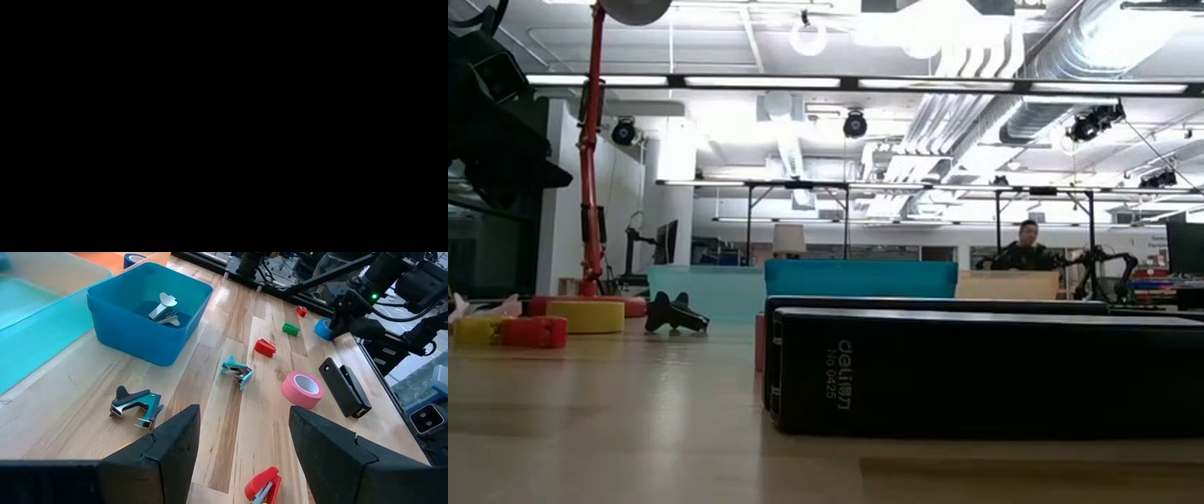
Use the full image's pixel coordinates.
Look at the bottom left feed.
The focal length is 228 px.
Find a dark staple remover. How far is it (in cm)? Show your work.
Position in the image: (135, 402)
Opposite edges: (115, 395), (157, 413)
Span in pixels = √((157 − 115)² + (413 − 395)²) = 46 px
True span ≈ 4.6 cm
Distance from the camera = focal length × true span / span in pixels = 228 × 4.6 / 46 = 22.8 cm
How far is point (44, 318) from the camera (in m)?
0.220
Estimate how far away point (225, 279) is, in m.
0.676
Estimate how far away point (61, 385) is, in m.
0.242
